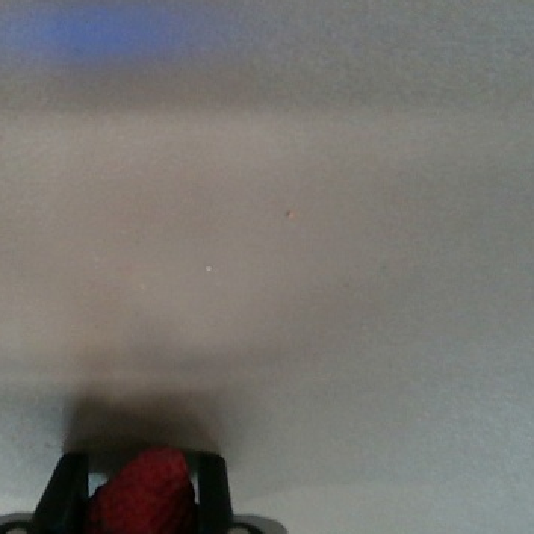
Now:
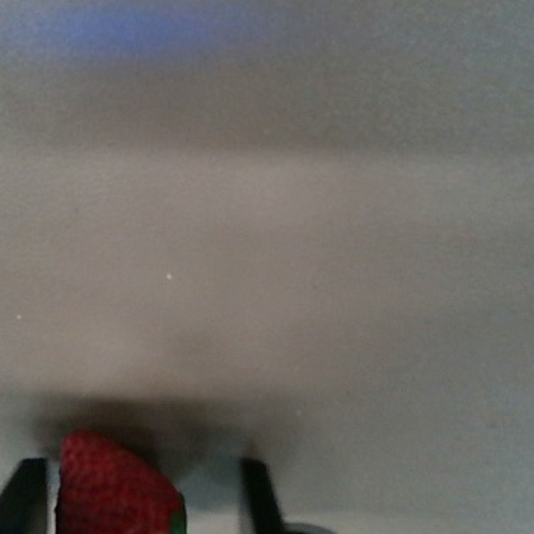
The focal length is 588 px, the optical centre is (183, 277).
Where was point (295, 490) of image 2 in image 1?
out of view
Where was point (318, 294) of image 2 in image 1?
out of view
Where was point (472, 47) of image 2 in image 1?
out of view
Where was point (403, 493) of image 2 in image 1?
[61, 366]
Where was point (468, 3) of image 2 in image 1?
out of view
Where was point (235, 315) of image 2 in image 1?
out of view
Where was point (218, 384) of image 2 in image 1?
out of view
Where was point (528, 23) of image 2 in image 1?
out of view
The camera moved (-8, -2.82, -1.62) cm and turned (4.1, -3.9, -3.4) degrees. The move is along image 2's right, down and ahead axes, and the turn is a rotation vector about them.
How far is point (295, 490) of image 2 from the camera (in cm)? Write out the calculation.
Match in image 1: out of view, so can't triangulate
Depth by eye ≈ 15.8 cm
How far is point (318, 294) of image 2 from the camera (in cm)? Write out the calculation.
Match in image 1: out of view, so can't triangulate
Depth by eye ≈ 12.9 cm
